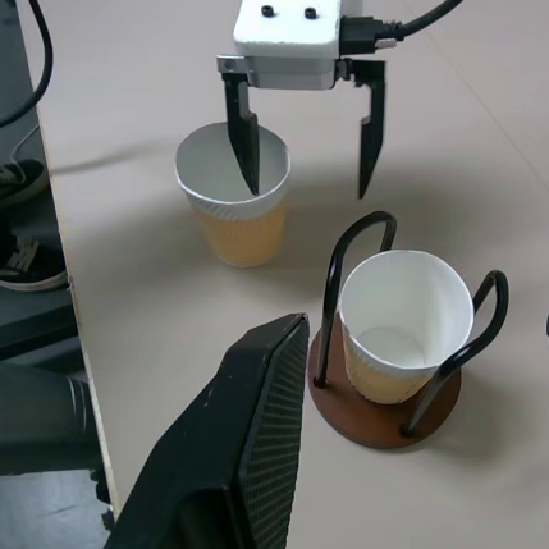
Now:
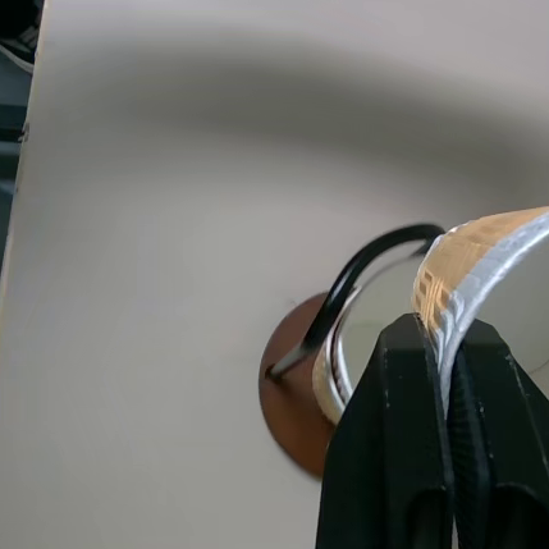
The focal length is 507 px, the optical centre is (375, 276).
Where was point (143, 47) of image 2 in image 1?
[127, 199]
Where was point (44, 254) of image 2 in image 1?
[113, 367]
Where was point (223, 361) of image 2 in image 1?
hidden
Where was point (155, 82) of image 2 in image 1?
[145, 219]
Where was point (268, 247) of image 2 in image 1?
[274, 296]
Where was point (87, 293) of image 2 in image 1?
[155, 381]
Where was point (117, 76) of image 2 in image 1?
[116, 226]
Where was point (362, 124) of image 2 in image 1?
[307, 185]
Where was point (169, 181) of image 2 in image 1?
[183, 280]
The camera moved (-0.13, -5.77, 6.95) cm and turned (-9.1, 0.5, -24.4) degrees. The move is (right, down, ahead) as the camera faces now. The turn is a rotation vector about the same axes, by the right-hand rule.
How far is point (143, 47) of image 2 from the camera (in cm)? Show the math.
Match in image 1: (127, 199)
Lens distortion: small
Corrected for the turn = (127, 199) rotated by (9.1, -0.5, 24.4) degrees = (183, 11)
Disparity in x = 183 - 143 = 40 px
Pixels from centre = 183 - 375 = -192 px
Depth = (focal length * move right - pixels from centre * move ahead) / disparity = (507 * (-0.13) - (-192) * 6.95) / 40 = (-65.91 - (-1334.4)) / 40 = 1268.49 / 40 = 31.7 cm
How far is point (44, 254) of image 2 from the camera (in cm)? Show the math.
Match in image 1: (113, 367)
Lens distortion: too large to triangulate
Estimated depth: about 26.4 cm
